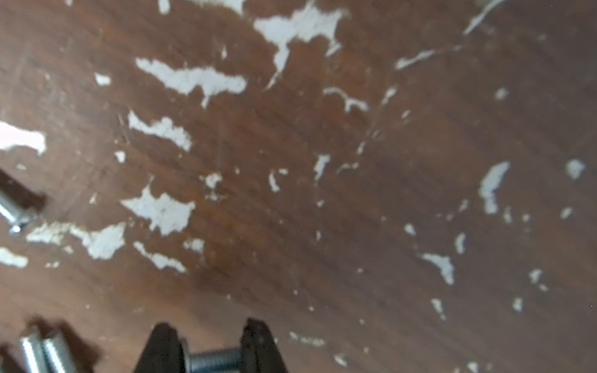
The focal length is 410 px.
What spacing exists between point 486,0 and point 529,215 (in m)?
0.05

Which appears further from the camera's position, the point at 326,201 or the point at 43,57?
the point at 326,201

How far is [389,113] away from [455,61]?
1.7 centimetres

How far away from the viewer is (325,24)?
0.09 meters

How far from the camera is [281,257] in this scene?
0.11 metres

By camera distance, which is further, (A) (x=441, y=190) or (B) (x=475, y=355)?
(B) (x=475, y=355)

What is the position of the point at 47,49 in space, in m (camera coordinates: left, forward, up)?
(0.053, 0.076, 0.027)

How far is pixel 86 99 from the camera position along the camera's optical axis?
0.08m

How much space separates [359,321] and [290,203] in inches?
1.49

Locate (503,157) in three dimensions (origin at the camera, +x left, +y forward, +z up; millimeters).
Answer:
(-46, 109, 8)

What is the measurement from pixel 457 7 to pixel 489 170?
3.7 centimetres

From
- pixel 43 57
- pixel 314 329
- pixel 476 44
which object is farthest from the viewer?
pixel 314 329

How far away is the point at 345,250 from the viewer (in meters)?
0.11

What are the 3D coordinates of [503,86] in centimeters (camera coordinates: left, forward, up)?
(-4.4, 10.2, 2.2)

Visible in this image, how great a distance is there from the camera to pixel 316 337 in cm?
12.1

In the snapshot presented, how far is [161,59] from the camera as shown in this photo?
82 millimetres

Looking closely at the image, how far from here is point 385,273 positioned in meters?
0.12

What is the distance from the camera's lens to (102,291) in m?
0.10

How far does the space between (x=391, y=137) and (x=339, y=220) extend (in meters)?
0.02

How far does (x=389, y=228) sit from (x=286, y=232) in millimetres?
25

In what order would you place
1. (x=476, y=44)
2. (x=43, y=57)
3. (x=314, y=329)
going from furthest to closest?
1. (x=314, y=329)
2. (x=476, y=44)
3. (x=43, y=57)

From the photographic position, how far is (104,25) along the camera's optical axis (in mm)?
77
